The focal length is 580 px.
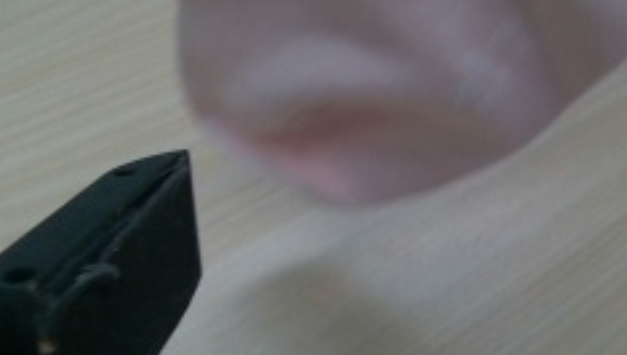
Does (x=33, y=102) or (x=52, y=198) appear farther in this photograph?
(x=33, y=102)

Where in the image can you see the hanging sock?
[428,14]

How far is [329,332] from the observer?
16.6cm

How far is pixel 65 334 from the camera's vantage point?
0.068 m

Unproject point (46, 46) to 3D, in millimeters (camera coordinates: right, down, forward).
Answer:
(-109, -55, 259)

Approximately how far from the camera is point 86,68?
0.248 meters

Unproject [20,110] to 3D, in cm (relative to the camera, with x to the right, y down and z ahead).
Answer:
(-10.8, -2.6, 23.5)

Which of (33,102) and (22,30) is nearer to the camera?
(33,102)

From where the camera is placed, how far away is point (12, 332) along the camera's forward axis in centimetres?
6.8

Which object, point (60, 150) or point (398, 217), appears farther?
point (60, 150)

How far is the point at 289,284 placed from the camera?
177 mm

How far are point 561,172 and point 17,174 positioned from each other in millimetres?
187

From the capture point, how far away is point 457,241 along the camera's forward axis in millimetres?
180

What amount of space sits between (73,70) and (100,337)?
7.71 inches

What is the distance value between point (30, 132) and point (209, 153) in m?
0.067

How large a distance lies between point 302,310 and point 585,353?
0.081 metres

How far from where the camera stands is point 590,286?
16.5 cm

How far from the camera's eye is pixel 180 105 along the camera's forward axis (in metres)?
0.229
